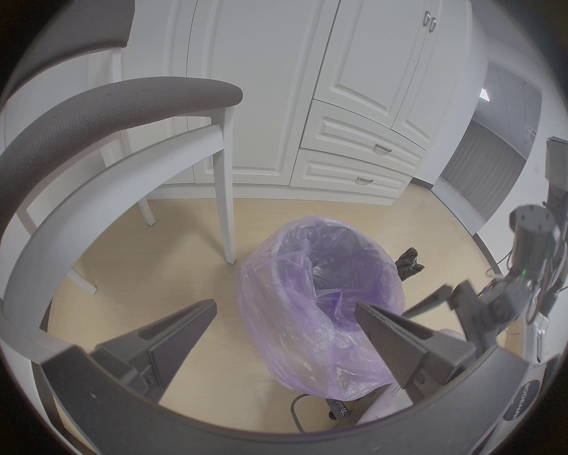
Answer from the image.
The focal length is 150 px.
(1) Please compare the spot at pixel column 214, row 263 and the spot at pixel column 364, row 218 and say which is nearer to the camera.
Solution: spot at pixel column 214, row 263
(2) Please compare the spot at pixel column 413, row 161 and the spot at pixel column 172, row 104 and say which is nearer to the camera.
Solution: spot at pixel column 172, row 104
(3) Please compare the spot at pixel column 219, row 239 and the spot at pixel column 194, row 132 and say which is nearer to the camera.
Solution: spot at pixel column 194, row 132
(4) How far is the spot at pixel column 403, row 187 to the spot at pixel column 413, row 161 in centimetres?
Solution: 19.8
(5) Looking at this photo, what's the depth of the spot at pixel column 403, row 187 in centimetres?
Solution: 83.0
(6) Estimate the true distance between the spot at pixel column 172, row 104 and the spot at pixel column 219, row 239. I need it in centimetres.
Solution: 47.0
(7) Could you tell me how far apart the spot at pixel column 364, row 218 and the spot at pixel column 214, row 263 really are in centimetres?
Solution: 74.4
